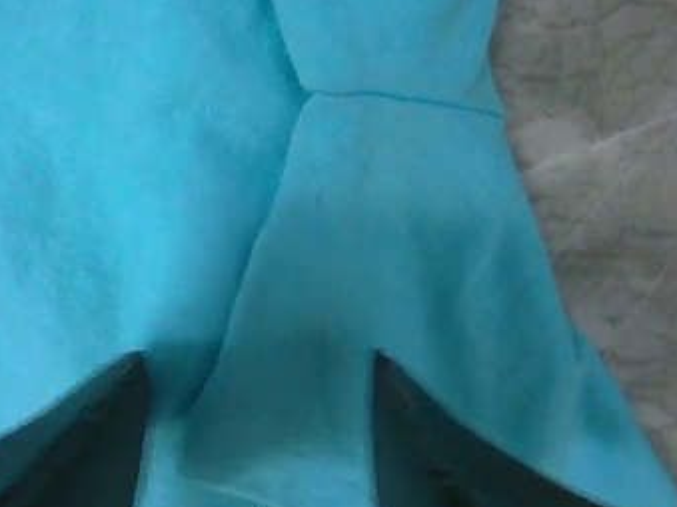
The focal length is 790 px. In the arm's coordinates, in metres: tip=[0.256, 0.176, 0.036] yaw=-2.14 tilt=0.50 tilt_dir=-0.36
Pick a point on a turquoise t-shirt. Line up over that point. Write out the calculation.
Turquoise t-shirt: at (308, 284)
Where the gripper would land: (255, 374)
Gap right in the picture ≈ 0.009 m
Gap up in the picture ≈ 0.017 m
Picture right, in the arm's axes = (cos(yaw), sin(yaw)) = (cos(-2.14), sin(-2.14)) = (-0.539, -0.842)
Picture up, in the arm's axes = (-sin(yaw), cos(yaw)) = (0.842, -0.539)
Move = gap right × picture right + gap up × picture up = 0.009 × (-0.539, -0.842) + 0.017 × (0.842, -0.539) = (0.009, -0.017) m
New position = tip + move = (0.256, 0.176) + (0.009, -0.017) = (0.265, 0.159) m
Length of the move = √(0.009² + (-0.017)²) = 0.019 m
Lined up already (within 0.02 m)? 0.019 < 0.02, so yes
